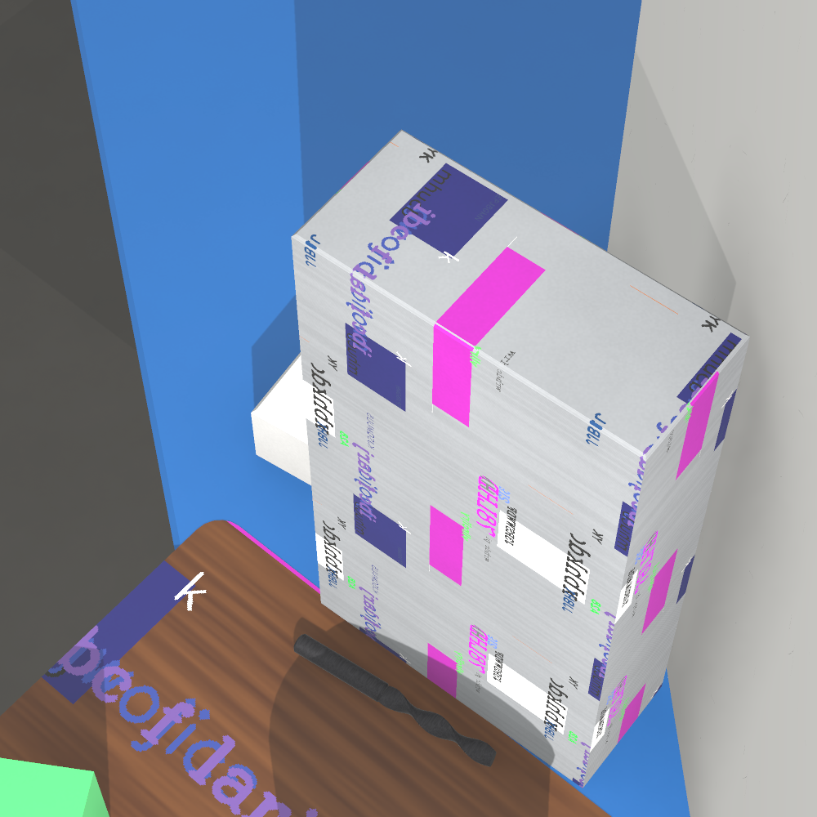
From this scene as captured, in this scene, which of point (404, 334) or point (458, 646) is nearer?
point (404, 334)

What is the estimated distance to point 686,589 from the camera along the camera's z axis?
1.724 feet

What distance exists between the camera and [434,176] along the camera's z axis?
0.439 metres

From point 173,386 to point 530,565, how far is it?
0.189 meters

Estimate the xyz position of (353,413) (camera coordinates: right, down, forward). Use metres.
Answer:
(-0.013, 0.001, 0.473)

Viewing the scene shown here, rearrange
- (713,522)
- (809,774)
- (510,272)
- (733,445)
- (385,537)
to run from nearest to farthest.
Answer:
1. (809,774)
2. (510,272)
3. (733,445)
4. (713,522)
5. (385,537)

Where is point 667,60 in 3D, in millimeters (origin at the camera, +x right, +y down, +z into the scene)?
(67, -90, 507)

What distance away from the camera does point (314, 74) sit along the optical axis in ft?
2.270

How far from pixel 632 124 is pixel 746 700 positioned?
0.614 feet

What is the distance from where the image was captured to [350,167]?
0.669 meters

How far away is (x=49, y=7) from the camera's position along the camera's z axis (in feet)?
5.482

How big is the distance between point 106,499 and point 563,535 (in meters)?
0.994

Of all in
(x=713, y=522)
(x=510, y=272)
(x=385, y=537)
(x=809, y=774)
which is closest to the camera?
(x=809, y=774)

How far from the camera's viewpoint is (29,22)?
166.1cm

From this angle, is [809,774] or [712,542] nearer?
[809,774]

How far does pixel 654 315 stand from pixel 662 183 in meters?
0.115

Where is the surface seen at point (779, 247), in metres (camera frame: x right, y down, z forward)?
(0.075, -0.032, 0.396)

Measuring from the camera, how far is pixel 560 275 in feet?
1.392

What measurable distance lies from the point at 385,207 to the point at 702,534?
128mm

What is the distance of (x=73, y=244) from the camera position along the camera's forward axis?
60.33 inches

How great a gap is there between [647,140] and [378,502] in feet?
0.428

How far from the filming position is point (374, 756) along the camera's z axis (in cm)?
55.2

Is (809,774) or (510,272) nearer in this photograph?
(809,774)
